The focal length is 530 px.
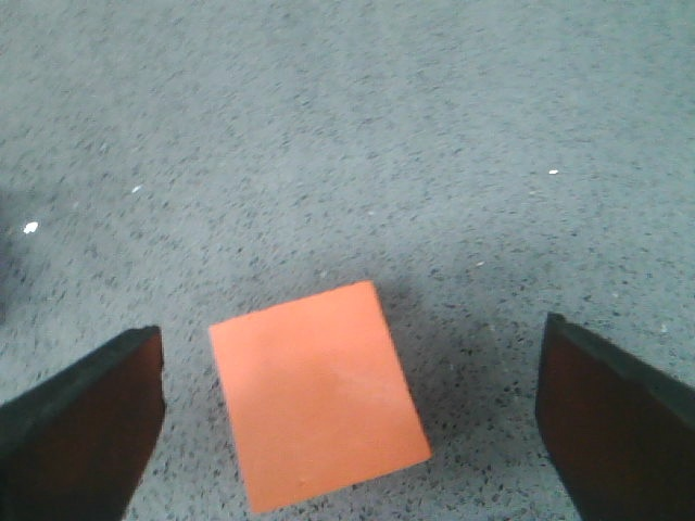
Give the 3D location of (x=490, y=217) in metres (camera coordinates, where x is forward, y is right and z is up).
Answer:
(0.272, 0.072, 0.010)

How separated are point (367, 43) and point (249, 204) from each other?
0.126m

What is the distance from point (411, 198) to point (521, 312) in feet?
0.256

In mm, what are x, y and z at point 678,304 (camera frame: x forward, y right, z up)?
(254, 156, -32)

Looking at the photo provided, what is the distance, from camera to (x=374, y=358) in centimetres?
17.9

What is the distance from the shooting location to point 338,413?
17.1 centimetres

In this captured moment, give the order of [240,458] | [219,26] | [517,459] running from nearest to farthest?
[240,458], [517,459], [219,26]

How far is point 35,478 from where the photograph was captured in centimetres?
6.3

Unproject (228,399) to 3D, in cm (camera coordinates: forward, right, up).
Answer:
(17.2, -3.9, -5.3)

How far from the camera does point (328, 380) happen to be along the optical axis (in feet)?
0.576

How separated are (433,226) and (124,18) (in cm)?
22.4

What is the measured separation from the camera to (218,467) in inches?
8.64

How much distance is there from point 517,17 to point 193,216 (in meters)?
0.229

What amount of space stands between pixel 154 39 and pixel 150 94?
0.041 metres

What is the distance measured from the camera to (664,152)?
29.1 centimetres

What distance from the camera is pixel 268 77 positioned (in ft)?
1.005

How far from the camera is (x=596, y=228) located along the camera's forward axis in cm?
27.0

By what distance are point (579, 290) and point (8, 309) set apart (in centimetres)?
26.6

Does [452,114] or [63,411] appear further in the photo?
[452,114]

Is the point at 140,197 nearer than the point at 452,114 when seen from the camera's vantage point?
Yes

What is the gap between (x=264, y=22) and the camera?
0.324 metres

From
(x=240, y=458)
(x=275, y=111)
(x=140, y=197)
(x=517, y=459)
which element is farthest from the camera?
(x=275, y=111)

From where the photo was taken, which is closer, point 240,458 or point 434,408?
point 240,458
